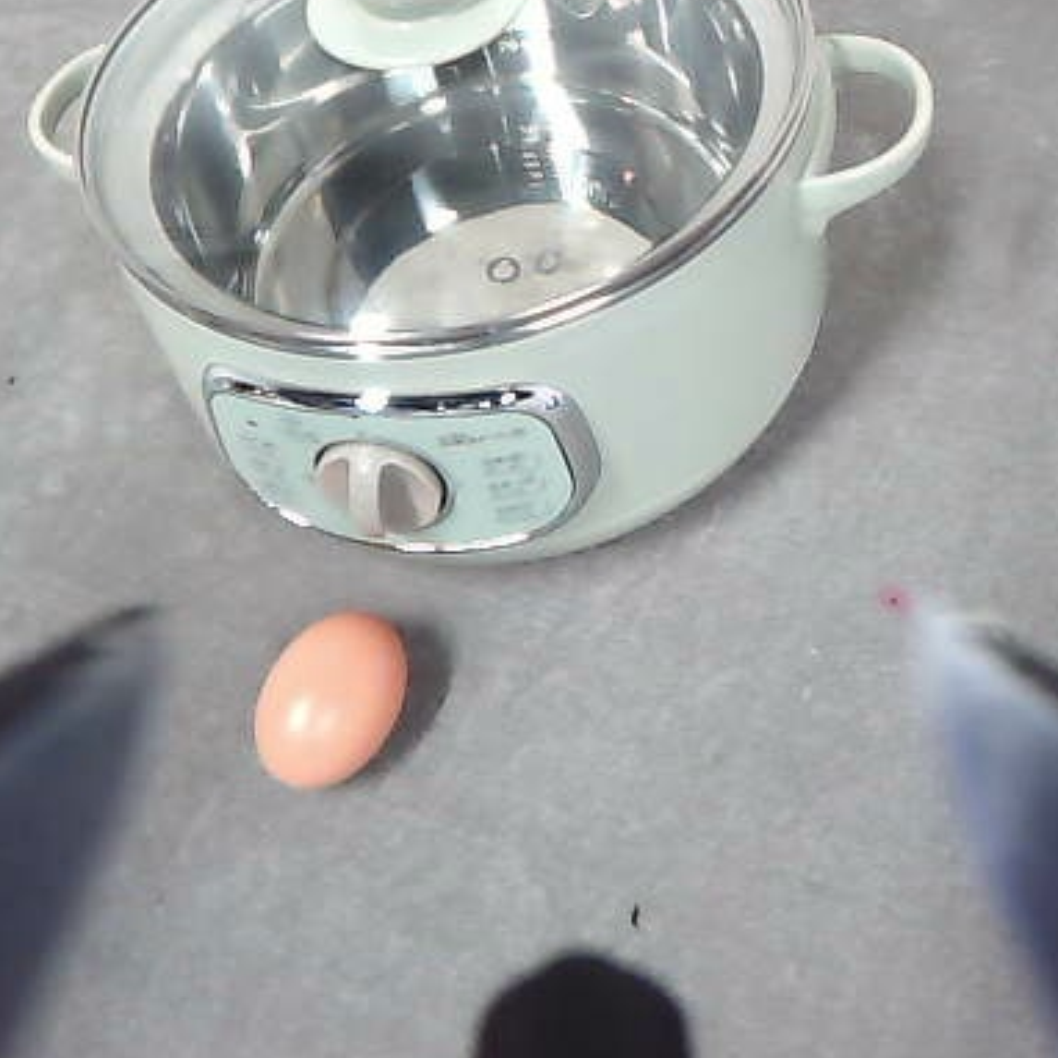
Does the egg @ (330, 699) measure less than 3 centimetres from side to side?
Nope.
What is the Euclidean distance between the pot @ (494, 386) and the egg @ (330, 699)? Say it as you would aloud.
Twelve centimetres.
